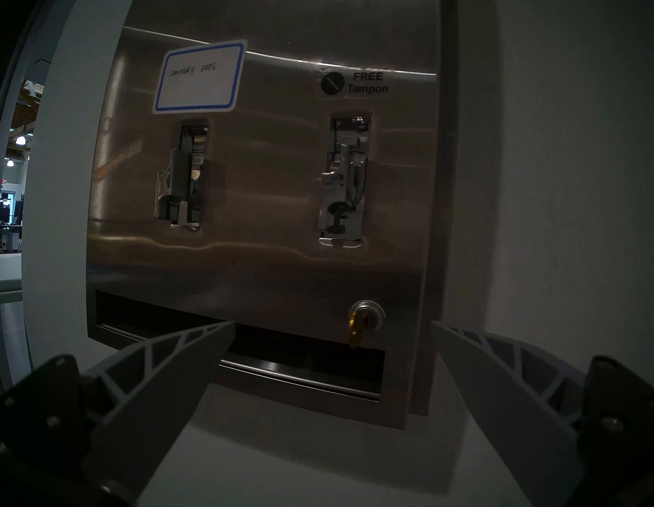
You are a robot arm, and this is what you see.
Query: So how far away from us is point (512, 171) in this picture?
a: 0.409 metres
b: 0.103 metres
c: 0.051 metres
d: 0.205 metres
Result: d: 0.205 metres
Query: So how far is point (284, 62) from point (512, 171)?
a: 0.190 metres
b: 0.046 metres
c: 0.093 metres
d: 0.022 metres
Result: a: 0.190 metres
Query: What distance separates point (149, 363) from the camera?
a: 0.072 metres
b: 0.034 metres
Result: a: 0.072 metres
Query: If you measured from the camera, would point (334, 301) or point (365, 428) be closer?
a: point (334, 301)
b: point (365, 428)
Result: a: point (334, 301)
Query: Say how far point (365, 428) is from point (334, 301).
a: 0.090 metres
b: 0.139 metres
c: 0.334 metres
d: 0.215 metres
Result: b: 0.139 metres
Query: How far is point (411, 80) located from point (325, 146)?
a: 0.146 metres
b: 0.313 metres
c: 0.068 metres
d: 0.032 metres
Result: c: 0.068 metres
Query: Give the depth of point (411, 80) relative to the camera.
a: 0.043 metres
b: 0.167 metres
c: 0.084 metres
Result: b: 0.167 metres
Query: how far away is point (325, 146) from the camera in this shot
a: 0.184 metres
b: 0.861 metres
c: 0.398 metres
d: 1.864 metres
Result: a: 0.184 metres
